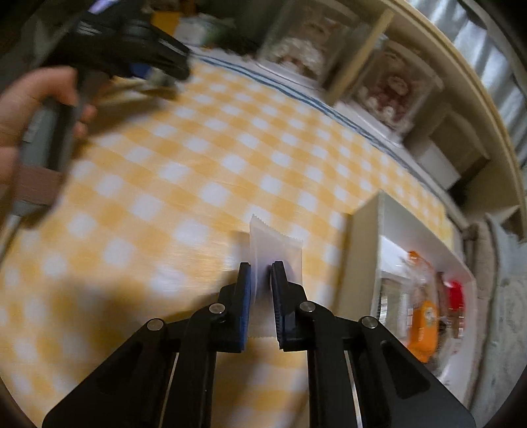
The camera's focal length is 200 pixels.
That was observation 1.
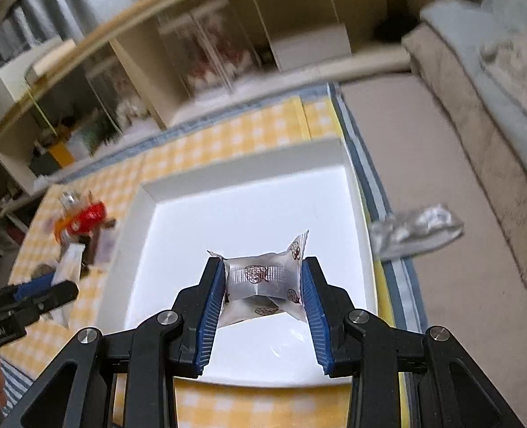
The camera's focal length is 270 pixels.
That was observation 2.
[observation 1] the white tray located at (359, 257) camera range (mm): 148
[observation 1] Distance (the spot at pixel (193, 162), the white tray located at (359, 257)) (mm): 157
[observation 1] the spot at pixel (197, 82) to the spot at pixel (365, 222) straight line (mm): 256
